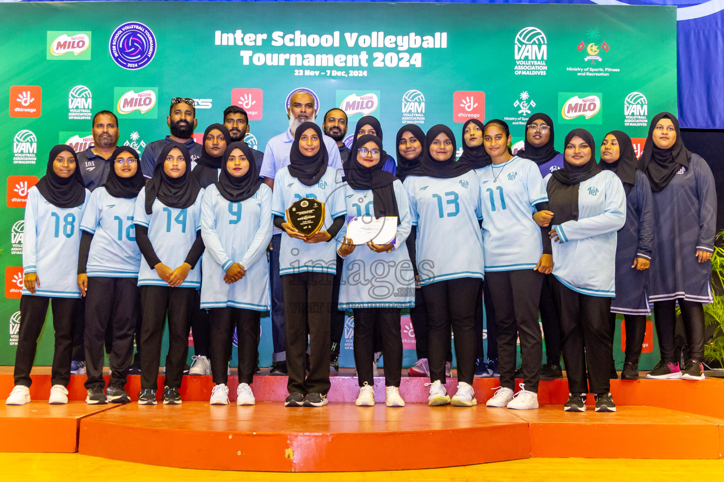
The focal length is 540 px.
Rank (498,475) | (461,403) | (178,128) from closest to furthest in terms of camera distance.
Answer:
(498,475) < (461,403) < (178,128)

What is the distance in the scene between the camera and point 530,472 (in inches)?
109

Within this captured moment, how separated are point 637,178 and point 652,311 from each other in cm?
178

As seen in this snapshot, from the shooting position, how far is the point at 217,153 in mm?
4293

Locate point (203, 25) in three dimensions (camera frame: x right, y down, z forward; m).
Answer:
(-1.60, -2.19, 5.43)

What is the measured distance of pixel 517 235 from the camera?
12.0ft

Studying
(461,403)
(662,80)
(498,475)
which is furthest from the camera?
(662,80)

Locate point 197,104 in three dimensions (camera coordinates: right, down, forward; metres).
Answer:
(-1.66, -1.38, 5.42)

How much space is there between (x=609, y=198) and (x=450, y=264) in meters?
1.17

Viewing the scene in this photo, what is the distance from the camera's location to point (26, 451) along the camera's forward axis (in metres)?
3.13

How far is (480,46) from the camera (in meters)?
5.45

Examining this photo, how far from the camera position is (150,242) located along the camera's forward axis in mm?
3715

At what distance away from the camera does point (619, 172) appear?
4086 mm

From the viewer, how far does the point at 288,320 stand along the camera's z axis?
11.7 ft

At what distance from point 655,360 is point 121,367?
4.77m

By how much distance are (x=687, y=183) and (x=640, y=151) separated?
4.15 feet

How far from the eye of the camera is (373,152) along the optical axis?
12.2 feet

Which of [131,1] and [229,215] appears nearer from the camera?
[229,215]

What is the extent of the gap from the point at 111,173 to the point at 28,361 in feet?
4.85

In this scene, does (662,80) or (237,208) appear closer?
(237,208)

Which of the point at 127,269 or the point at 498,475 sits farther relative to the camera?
the point at 127,269

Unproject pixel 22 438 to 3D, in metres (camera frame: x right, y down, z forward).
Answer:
(-1.98, 1.16, 3.13)

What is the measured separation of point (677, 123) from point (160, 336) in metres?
4.25
